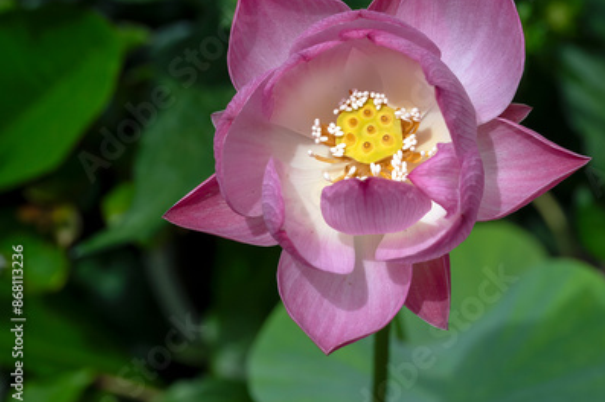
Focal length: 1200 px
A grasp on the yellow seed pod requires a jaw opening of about 26 millimeters.
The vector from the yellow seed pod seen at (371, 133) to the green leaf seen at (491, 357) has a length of 193 millimeters.
